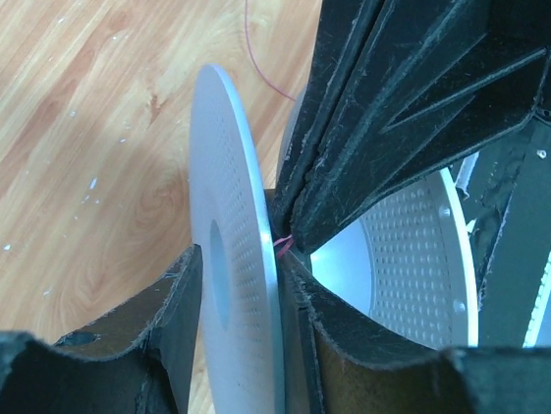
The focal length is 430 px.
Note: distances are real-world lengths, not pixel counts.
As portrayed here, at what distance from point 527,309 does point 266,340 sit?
0.343m

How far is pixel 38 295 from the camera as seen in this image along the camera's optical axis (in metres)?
0.269

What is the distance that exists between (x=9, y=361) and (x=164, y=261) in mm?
275

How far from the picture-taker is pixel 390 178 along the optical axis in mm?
123

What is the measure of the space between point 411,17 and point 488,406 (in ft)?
0.269

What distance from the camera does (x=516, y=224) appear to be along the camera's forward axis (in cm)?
39.1

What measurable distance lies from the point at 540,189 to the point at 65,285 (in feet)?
1.350

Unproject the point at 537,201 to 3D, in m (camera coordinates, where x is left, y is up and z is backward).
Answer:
(-0.237, 0.005, -0.403)

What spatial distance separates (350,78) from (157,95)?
0.248 metres

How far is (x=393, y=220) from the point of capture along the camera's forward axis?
7.10 inches

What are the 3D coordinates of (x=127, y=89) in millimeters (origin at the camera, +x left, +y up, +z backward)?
(112, 88, -312)

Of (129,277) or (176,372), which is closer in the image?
(176,372)

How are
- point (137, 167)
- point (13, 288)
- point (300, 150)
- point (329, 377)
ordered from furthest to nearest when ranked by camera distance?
point (137, 167), point (13, 288), point (300, 150), point (329, 377)

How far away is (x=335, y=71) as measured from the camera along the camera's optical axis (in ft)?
0.334

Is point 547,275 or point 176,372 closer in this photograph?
point 176,372

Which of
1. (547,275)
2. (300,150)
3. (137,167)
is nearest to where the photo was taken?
(300,150)

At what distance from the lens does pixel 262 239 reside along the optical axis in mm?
115

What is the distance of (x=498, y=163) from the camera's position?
40.0 cm

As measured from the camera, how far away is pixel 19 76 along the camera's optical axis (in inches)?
11.38

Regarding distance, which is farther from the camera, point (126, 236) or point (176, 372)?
point (126, 236)

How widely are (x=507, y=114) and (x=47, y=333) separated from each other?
0.281 metres

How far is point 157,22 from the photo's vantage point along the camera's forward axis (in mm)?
329

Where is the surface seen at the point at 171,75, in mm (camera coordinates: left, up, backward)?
(81, 102, -324)
